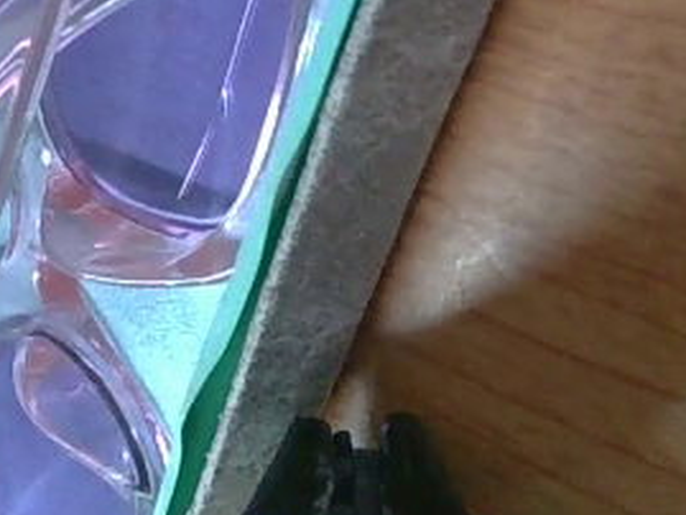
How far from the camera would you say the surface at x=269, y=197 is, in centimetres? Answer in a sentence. From the lens, the surface at x=269, y=197 is about 8.5 cm away.
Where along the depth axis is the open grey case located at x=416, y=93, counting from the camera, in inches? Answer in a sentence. The open grey case located at x=416, y=93 is at a depth of 3.0 in.
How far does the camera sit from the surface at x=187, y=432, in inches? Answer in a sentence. The camera is separated from the surface at x=187, y=432 by 4.1 in.
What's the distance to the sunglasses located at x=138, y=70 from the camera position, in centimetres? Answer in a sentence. The z-distance from the camera to the sunglasses located at x=138, y=70 is 9.1 cm.
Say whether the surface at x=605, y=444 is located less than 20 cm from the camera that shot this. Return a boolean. true
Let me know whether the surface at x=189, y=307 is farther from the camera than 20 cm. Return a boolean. false
